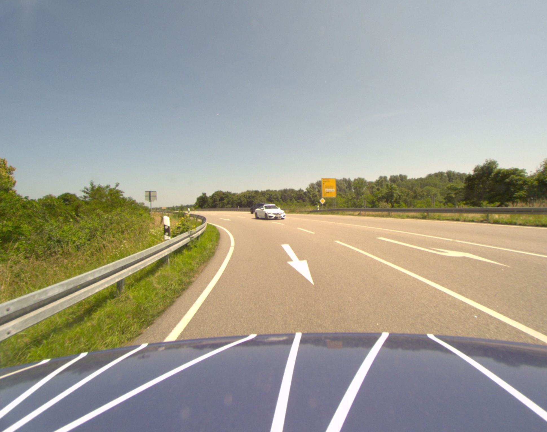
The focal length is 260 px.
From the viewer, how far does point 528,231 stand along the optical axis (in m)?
9.33

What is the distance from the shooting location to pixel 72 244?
8.46m

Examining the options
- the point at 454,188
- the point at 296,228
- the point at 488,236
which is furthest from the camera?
the point at 454,188

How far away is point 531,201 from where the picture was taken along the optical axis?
23.6m

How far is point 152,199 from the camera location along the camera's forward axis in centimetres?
4881

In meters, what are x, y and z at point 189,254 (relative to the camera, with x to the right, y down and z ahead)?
(-2.49, 1.15, 8.24)

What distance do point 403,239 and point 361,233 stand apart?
2433 mm

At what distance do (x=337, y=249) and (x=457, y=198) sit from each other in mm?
32119

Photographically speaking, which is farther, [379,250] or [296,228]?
[296,228]

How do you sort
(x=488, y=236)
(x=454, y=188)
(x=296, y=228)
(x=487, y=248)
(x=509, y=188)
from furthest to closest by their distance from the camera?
1. (x=454, y=188)
2. (x=509, y=188)
3. (x=296, y=228)
4. (x=488, y=236)
5. (x=487, y=248)

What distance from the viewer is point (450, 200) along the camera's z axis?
31.5 meters

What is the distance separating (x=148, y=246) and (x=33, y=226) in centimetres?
308

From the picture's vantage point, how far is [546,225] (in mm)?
9393

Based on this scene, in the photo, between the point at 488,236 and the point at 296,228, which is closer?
the point at 488,236

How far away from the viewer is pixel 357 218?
21.3 metres

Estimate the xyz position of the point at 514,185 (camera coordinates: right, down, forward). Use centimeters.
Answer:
(2558, -315, 2441)

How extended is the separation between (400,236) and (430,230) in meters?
2.56

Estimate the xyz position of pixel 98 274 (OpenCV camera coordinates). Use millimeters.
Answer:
(-4100, 1383, 6664)

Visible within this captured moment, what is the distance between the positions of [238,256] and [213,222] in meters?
16.7

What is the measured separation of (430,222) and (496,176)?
66.1 feet

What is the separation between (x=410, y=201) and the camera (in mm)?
36743

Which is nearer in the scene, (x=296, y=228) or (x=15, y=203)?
(x=15, y=203)

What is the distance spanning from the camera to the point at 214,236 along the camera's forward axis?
13256 millimetres
